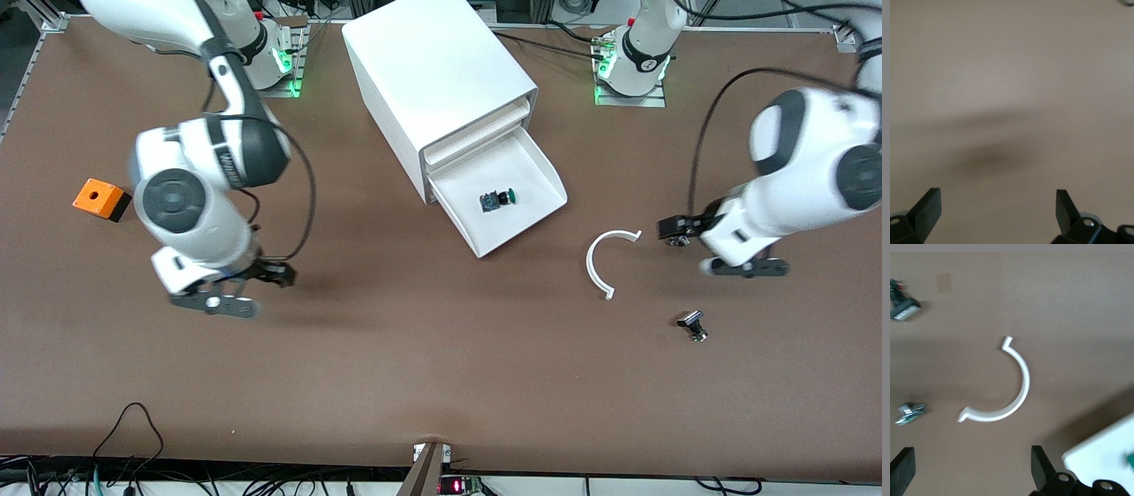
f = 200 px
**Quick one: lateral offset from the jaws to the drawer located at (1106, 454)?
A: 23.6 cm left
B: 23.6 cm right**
B: 23.6 cm right

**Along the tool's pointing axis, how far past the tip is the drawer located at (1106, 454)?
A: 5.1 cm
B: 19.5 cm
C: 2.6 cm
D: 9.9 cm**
B: 19.5 cm

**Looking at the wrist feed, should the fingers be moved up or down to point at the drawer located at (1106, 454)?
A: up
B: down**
B: down

